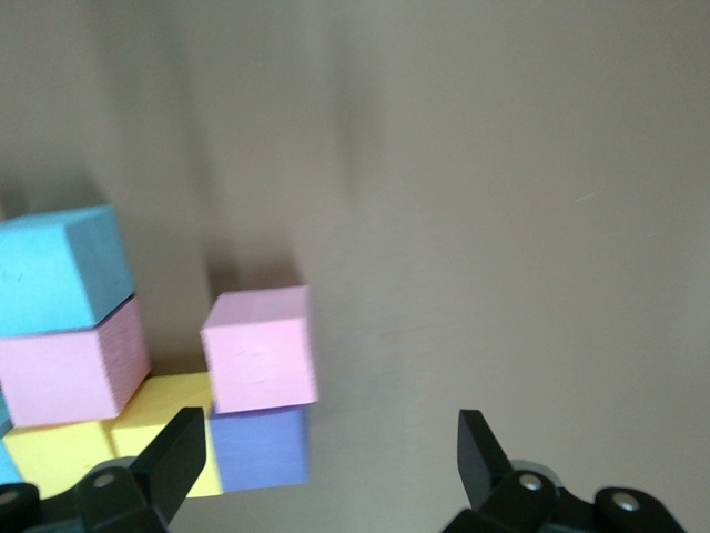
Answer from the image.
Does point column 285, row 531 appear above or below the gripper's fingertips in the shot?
Point column 285, row 531 appears below the gripper's fingertips in the shot.
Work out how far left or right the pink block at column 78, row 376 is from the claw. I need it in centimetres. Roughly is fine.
Best guess: 16 centimetres to the left.
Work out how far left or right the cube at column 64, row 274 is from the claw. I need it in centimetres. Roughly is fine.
Best guess: 16 centimetres to the left.
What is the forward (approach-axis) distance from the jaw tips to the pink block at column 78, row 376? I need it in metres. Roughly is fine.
Looks like 0.09 metres.
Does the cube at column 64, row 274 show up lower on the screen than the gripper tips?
No.
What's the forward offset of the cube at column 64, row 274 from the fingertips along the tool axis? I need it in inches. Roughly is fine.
3 inches.
